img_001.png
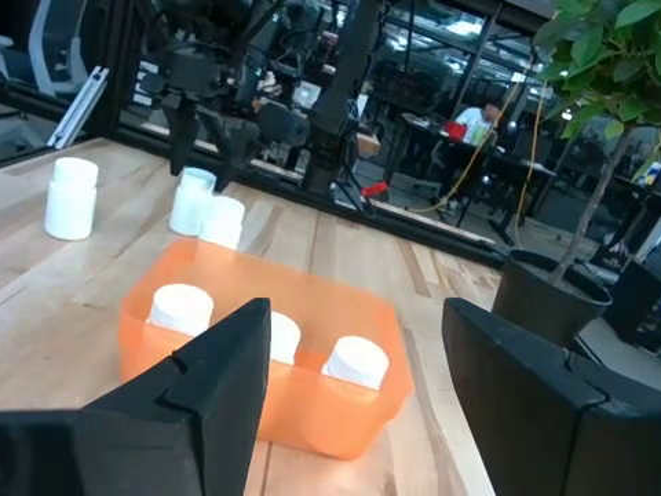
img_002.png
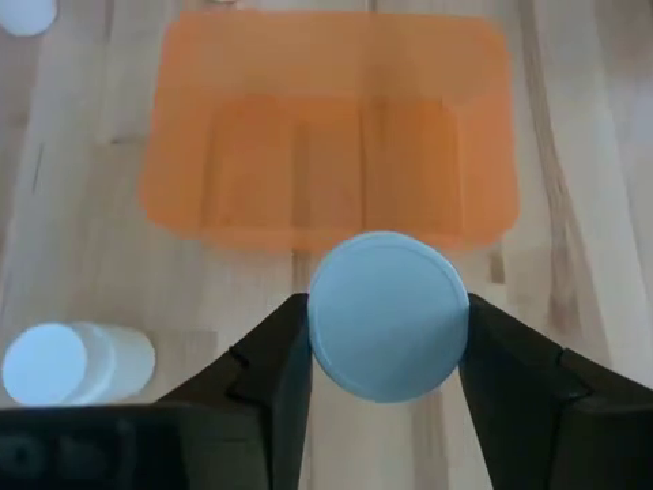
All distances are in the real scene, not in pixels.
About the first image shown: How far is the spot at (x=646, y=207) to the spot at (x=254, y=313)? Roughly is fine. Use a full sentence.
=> From the spot at (x=646, y=207) to the spot at (x=254, y=313) it is 474 cm.
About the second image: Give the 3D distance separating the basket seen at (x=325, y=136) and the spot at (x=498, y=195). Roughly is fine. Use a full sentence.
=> The vector from the basket seen at (x=325, y=136) to the spot at (x=498, y=195) has a length of 13 cm.
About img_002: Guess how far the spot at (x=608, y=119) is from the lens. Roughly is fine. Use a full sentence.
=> The camera is separated from the spot at (x=608, y=119) by 30 cm.
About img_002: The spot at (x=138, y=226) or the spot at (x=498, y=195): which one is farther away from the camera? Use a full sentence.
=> Of the spot at (x=138, y=226) and the spot at (x=498, y=195), the one farther from the camera is the spot at (x=138, y=226).
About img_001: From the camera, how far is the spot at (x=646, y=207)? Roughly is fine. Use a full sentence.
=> Relative to the camera, the spot at (x=646, y=207) sits at a depth of 392 cm.
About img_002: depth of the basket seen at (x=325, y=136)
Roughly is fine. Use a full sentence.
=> The range from the camera to the basket seen at (x=325, y=136) is 30 cm.
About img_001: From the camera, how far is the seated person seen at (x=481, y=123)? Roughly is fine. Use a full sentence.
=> The distance between the lens and the seated person seen at (x=481, y=123) is 423 cm.
